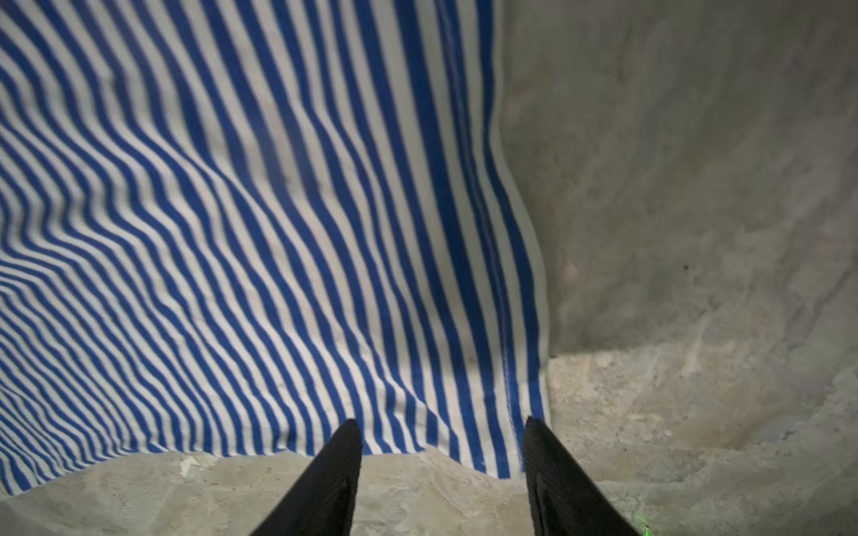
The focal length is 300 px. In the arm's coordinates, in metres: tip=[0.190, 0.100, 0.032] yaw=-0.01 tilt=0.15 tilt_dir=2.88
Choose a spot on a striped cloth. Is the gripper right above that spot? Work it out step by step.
Striped cloth: at (272, 263)
Going straight down, the gripper lands at: (446, 368)
Error right in the picture ≈ -0.063 m
Error up in the picture ≈ 0.039 m
Picture right, in the arm's axes = (cos(yaw), sin(yaw)) = (cos(-0.01), sin(-0.01)) = (1.000, -0.010)
Picture up, in the arm's axes = (-sin(yaw), cos(yaw)) = (0.010, 1.000)
Move = error right × picture right + error up × picture up = -0.063 × (1.000, -0.010) + 0.039 × (0.010, 1.000) = (-0.063, 0.040) m
Target = tip + move = (0.190, 0.100) + (-0.063, 0.040) = (0.127, 0.140) m
Length of the move = √((-0.063)² + 0.040²) = 0.075 m
Lined up (within 0.02 m)? 0.075 ≥ 0.02, so no
